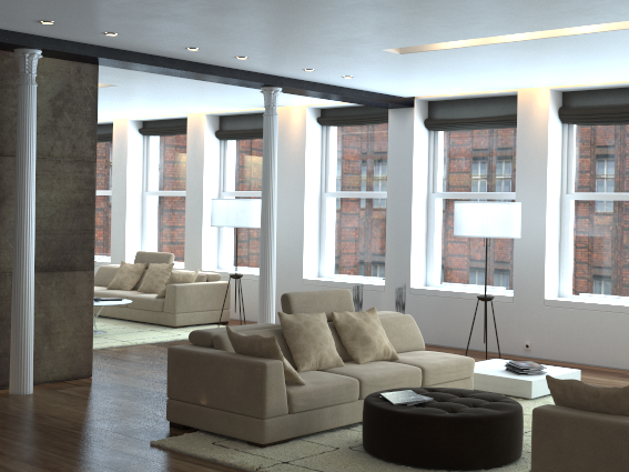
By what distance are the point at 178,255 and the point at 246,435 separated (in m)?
9.18

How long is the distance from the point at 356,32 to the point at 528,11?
148 centimetres

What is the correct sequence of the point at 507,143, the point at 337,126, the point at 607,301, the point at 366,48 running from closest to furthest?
the point at 366,48
the point at 607,301
the point at 507,143
the point at 337,126

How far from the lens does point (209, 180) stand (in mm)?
14736

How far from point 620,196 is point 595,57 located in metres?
2.50

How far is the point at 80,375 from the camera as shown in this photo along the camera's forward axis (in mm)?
9066

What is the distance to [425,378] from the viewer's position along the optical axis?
7858 millimetres

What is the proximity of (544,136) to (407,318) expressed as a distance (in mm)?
3323

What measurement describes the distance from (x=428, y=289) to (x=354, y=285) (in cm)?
116

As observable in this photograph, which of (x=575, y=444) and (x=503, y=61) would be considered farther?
(x=503, y=61)

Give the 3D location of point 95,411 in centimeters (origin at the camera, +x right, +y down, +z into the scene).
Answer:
(-170, 136, 767)

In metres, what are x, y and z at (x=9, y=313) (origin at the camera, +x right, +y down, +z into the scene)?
(-2.63, 0.67, 8.50)

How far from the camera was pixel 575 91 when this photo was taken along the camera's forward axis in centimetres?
1097

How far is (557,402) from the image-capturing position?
207 inches

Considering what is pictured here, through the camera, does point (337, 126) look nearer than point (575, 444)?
No

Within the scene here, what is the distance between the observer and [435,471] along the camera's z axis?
238 inches

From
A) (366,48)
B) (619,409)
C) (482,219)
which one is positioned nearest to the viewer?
(619,409)

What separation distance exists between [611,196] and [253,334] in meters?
5.18

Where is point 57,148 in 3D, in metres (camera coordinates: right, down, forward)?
(-2.30, -0.79, 8.79)

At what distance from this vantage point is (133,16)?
7210 mm

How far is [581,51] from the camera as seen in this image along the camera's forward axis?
8344mm

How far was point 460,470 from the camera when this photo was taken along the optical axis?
6087mm
